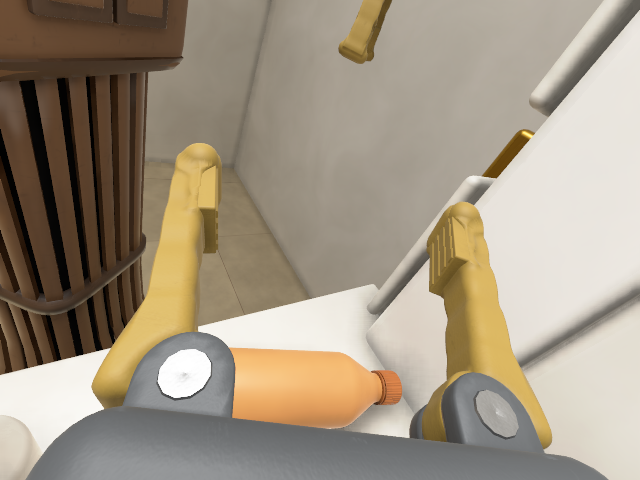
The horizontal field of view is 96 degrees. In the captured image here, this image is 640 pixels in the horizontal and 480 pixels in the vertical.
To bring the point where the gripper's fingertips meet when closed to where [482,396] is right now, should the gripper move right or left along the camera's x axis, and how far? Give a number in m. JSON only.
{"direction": "right", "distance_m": 0.029}

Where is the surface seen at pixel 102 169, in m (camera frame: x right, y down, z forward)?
(-0.352, -0.114, 0.463)

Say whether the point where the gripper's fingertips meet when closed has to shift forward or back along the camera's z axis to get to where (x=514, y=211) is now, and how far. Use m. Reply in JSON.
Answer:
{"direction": "forward", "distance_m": 0.128}

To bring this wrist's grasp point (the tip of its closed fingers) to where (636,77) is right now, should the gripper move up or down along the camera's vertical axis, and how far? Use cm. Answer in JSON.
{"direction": "up", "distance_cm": 9.4}

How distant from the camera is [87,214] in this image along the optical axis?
47.7 centimetres

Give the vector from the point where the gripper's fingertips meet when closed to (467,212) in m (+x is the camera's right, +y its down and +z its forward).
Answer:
(0.057, 0.007, -0.011)

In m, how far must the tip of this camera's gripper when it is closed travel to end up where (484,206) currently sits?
0.216

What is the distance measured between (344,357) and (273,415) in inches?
3.65

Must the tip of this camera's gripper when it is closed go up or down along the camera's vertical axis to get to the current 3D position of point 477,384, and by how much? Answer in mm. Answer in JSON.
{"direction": "down", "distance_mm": 52}

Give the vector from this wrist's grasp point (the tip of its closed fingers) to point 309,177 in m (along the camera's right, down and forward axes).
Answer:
(-0.064, -0.324, 1.436)

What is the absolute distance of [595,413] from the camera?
0.724 feet

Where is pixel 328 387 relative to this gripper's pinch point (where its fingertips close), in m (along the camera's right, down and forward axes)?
(0.002, 0.160, 0.140)

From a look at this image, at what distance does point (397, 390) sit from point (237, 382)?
18.3 centimetres

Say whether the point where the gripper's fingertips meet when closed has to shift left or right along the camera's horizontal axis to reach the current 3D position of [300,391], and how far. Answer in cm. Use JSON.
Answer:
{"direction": "left", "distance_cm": 2.4}

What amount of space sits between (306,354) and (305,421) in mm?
59

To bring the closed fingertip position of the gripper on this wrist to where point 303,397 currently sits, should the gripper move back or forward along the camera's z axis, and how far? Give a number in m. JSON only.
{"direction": "forward", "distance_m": 0.128}

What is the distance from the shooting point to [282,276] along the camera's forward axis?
1692 millimetres

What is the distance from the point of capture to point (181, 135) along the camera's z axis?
2.024 metres

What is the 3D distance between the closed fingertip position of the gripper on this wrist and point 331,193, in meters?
1.318

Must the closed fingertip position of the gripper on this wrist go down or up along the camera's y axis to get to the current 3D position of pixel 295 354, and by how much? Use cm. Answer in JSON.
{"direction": "down", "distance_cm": 13.5}
